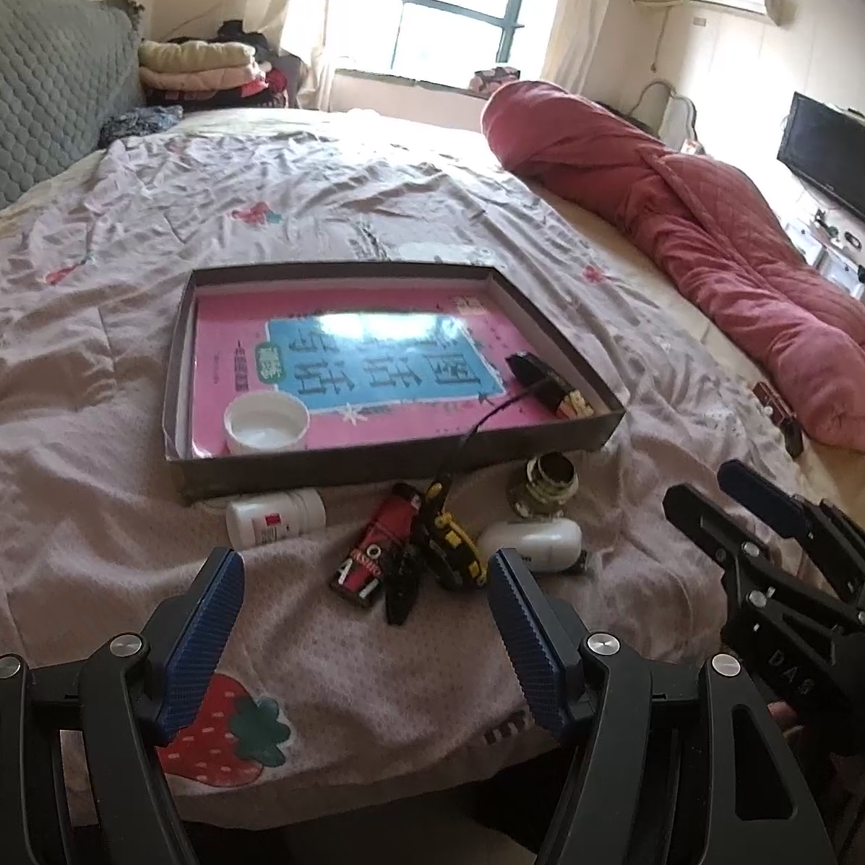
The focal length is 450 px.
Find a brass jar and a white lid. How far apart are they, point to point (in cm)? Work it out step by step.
Brass jar: at (550, 485), depth: about 25.1 cm
White lid: at (267, 421), depth: about 25.8 cm
Gap in the image plane: about 17.3 cm
Depth gap = 25.8 - 25.1 = 0.7 cm
Total distance = sqrt(gap in the image plane^2 + depth gap^2) = sqrt(17.3^2 + 0.7^2) = 17.3 cm
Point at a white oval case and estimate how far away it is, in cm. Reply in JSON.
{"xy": [532, 543], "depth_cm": 21.5}
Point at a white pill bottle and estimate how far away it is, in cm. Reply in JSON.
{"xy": [274, 517], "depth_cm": 21.1}
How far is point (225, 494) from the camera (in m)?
0.23
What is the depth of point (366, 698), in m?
0.18
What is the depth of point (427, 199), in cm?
66.8
